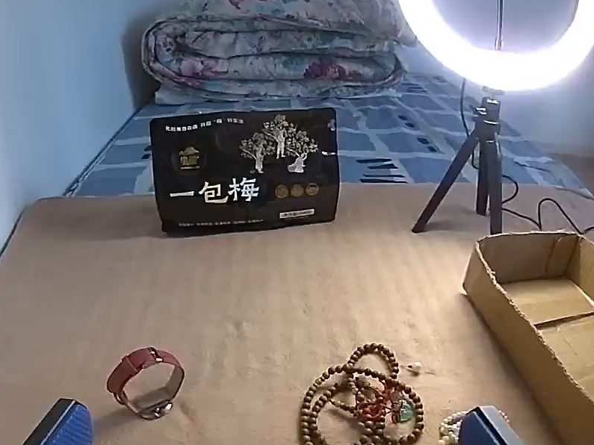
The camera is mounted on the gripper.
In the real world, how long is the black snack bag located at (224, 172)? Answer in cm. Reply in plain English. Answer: The longest side of the black snack bag located at (224, 172) is approximately 23.6 centimetres.
